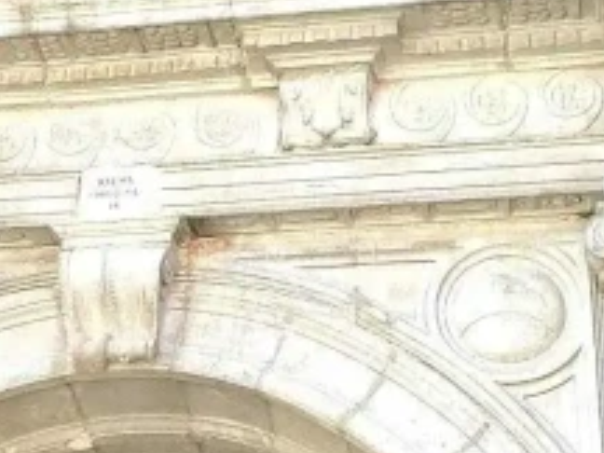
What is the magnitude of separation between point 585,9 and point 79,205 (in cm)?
178

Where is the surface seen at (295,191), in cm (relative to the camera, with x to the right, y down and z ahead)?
(-2, -12, 616)

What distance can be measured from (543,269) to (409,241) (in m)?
0.44

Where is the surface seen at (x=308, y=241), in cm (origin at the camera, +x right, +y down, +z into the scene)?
(2, 5, 627)

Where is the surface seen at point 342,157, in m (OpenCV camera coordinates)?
(0.13, -0.23, 6.19)

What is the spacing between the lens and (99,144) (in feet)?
21.0

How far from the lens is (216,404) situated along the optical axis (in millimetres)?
6281

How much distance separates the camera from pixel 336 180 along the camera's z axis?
616 cm

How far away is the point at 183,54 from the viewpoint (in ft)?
20.9

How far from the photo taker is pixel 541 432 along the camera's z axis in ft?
19.1

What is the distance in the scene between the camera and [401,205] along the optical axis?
6.11 meters

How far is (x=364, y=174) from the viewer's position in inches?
242

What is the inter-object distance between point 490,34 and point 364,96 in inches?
18.3

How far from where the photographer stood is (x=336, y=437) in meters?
6.03

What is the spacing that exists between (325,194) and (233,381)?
2.23 ft

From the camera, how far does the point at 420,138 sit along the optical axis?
6211mm

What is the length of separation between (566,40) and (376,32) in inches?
25.0

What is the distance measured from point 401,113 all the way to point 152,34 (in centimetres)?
87
